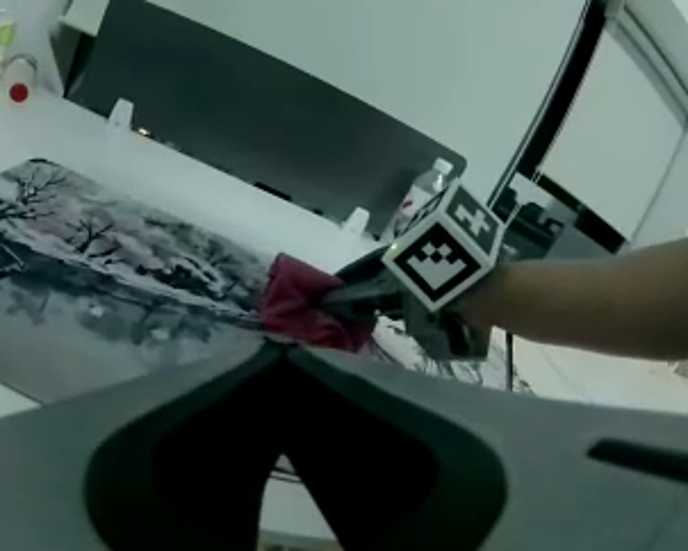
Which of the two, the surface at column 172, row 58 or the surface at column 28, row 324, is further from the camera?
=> Probably the surface at column 172, row 58.
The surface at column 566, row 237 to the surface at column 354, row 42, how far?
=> Roughly 75cm in a straight line.
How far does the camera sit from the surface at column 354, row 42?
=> It's roughly 70cm from the lens.
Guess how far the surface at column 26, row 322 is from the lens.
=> It's roughly 19cm from the lens.
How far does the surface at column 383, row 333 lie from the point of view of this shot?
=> Roughly 47cm from the viewpoint.
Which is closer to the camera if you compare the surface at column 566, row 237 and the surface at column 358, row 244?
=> That would be the surface at column 358, row 244.
